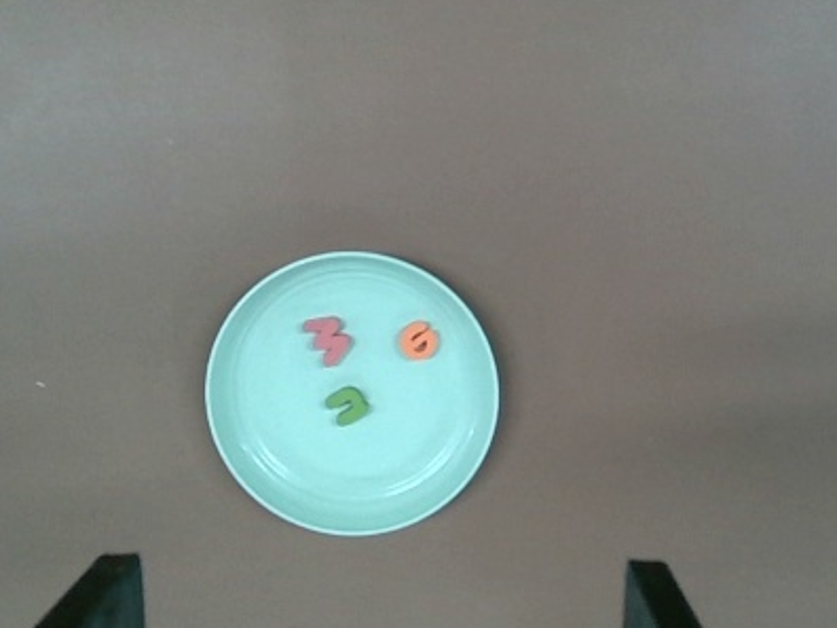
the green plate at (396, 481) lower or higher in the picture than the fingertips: higher
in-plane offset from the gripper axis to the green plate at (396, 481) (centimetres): 2.0 left, 13.1 down
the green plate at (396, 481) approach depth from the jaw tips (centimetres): 40.6
